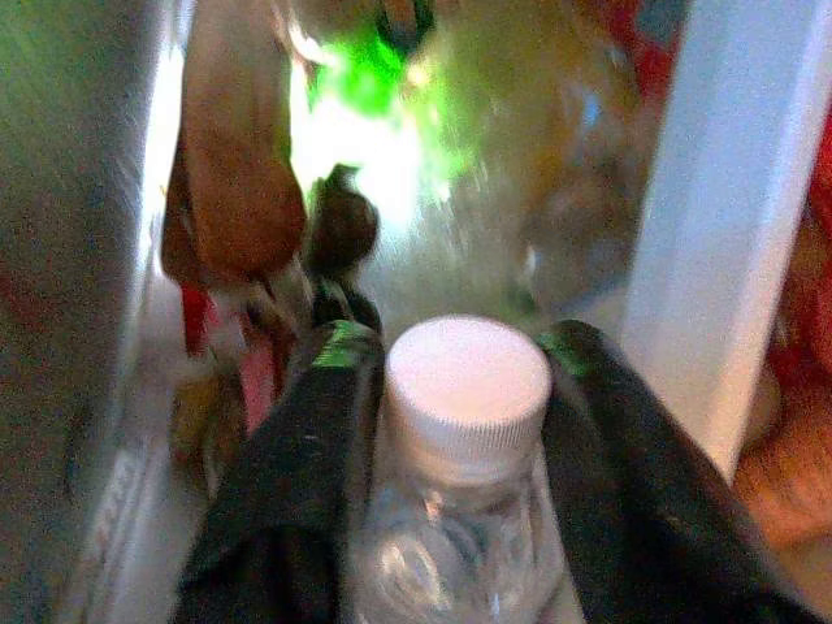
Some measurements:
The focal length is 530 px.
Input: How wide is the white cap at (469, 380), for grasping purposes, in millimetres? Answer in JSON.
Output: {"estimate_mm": 25}
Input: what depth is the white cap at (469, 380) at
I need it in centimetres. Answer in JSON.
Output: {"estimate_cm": 8.6}
